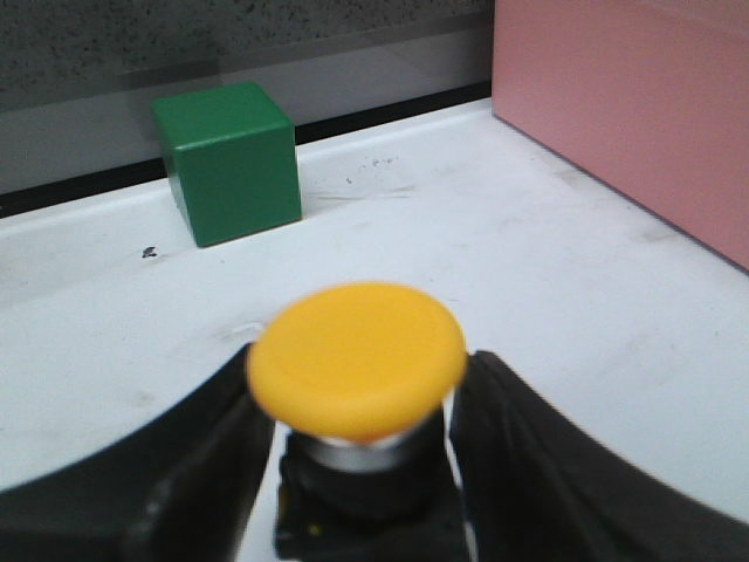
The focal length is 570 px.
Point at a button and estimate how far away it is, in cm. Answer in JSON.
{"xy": [359, 360], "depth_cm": 9.2}
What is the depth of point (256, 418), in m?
0.096
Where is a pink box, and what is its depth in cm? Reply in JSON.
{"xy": [633, 88], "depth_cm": 24.9}
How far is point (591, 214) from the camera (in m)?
0.270
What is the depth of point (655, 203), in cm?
26.0
